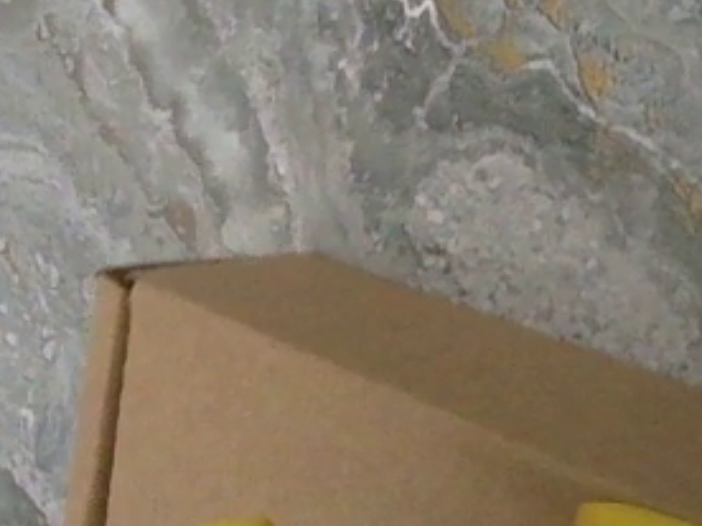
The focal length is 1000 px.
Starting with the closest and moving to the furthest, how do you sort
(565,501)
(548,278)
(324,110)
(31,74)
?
(565,501) < (548,278) < (324,110) < (31,74)

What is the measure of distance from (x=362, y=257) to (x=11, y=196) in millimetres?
108

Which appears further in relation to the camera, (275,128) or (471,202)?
(275,128)

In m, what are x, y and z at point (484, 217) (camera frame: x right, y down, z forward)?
(0.020, -0.007, 0.150)

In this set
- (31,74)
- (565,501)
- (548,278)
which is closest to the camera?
(565,501)

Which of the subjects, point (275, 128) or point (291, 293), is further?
point (275, 128)

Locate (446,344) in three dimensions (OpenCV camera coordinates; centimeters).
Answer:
(1.3, 1.1, 13.1)

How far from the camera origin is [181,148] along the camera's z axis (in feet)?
0.64

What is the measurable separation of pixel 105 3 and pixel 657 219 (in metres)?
0.13

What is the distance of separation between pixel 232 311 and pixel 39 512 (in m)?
0.13

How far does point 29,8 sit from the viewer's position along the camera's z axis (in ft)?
0.74

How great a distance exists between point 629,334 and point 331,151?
0.06m

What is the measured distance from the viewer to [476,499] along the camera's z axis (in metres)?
0.10

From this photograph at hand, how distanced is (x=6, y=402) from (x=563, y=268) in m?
0.15

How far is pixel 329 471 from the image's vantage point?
11.8 centimetres

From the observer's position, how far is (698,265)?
12.9 cm

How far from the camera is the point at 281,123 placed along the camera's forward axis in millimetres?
177

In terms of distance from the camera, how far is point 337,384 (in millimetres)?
117

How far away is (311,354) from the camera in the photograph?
0.12 m

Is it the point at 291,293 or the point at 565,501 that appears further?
the point at 291,293

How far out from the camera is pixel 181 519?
13.6 cm

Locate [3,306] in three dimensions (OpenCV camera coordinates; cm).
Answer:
(-8.2, 1.0, 24.2)

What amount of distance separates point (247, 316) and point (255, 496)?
0.074 ft
